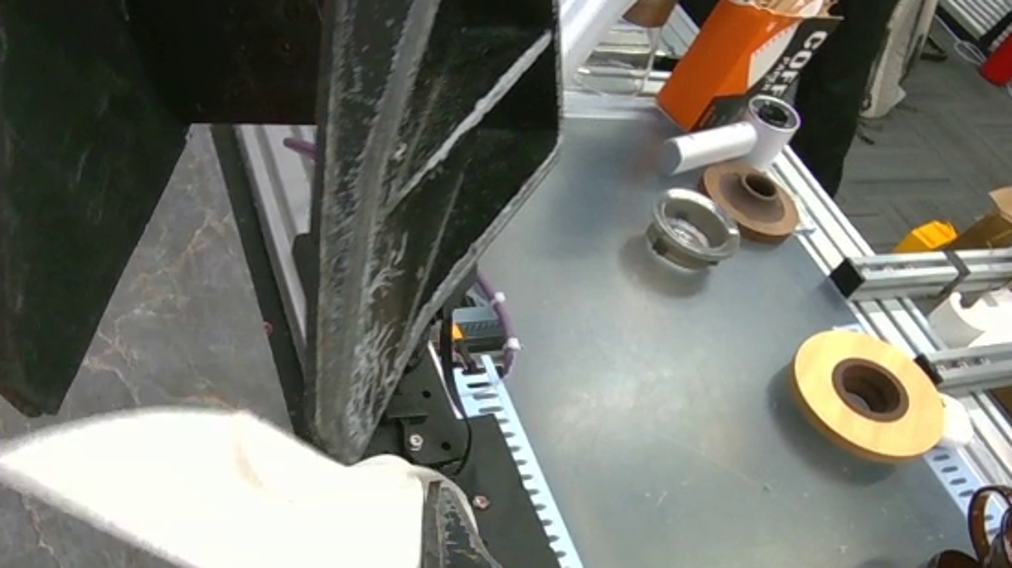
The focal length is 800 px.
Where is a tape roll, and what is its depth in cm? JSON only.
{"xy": [867, 394], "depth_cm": 62.7}
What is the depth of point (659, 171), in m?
0.76
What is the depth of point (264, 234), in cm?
57.8
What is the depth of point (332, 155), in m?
0.11
